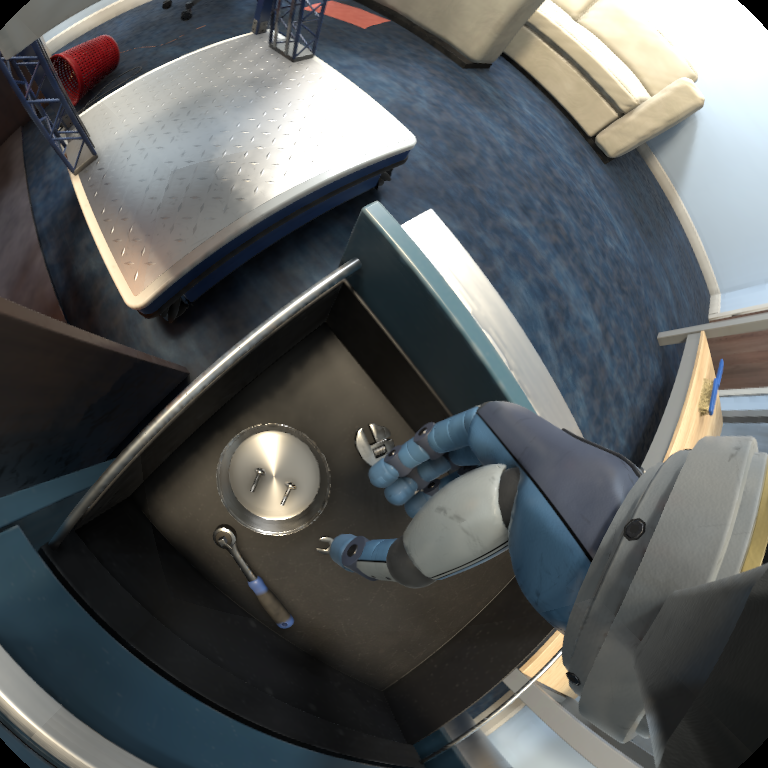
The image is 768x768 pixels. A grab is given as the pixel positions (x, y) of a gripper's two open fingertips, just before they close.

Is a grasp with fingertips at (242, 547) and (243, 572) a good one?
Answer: No

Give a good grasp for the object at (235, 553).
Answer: [[233, 567], [255, 556]]

